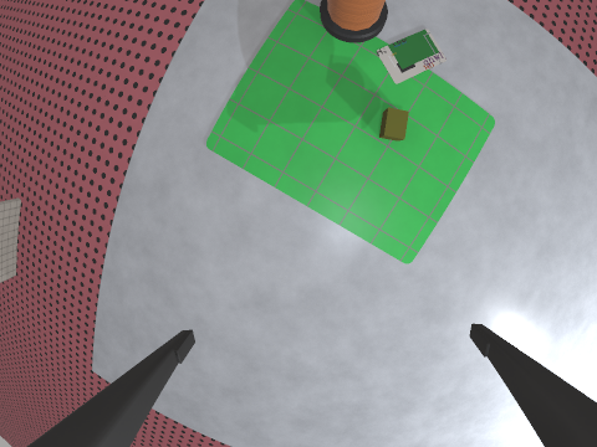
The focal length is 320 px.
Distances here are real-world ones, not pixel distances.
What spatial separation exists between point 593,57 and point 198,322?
1.764 meters

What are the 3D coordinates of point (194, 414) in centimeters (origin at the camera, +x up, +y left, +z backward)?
(-37.6, 21.5, -52.7)

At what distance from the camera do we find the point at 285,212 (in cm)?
42.6

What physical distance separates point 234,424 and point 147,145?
1.706ft

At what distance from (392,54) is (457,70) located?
0.095 meters

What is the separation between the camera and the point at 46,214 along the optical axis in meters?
1.227

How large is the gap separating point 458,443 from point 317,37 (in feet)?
2.603

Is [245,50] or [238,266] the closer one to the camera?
[245,50]

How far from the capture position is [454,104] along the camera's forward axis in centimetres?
36.9

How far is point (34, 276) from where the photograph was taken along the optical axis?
132.0 cm

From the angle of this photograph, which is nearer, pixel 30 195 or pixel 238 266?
pixel 238 266

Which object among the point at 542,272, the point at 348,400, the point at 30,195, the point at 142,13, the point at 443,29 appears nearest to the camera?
the point at 443,29

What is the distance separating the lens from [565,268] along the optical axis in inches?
15.67

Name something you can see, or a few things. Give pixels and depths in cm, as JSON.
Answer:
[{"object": "card", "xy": [411, 56], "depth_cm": 36.2}, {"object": "block", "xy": [393, 124], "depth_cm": 34.8}]

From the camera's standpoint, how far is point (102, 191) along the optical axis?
1166 millimetres

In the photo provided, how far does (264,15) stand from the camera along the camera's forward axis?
37.2cm

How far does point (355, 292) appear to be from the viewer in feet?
1.442

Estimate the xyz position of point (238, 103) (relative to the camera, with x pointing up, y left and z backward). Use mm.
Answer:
(160, 83, -399)
